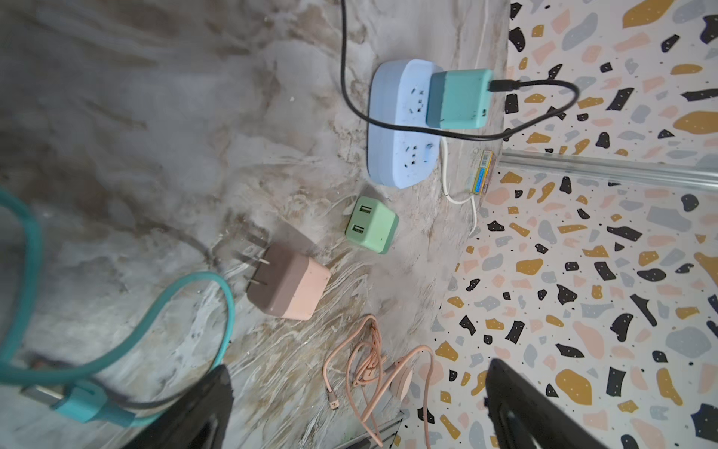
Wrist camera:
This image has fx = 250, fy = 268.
(1) Tell me which is farther from the gripper's fingertips, the green adapter near (370, 231) or the teal charger near (460, 95).
Solution: The teal charger
(2) For the pink wall adapter near (285, 290), the stationary target, which direction must the teal charger near (460, 95) be moved horizontally in the image?
Solution: Left
(3) Down or up in the picture: which way must the teal charger near (460, 95) go to end up at the pink wall adapter near (285, 290)?
Solution: Down
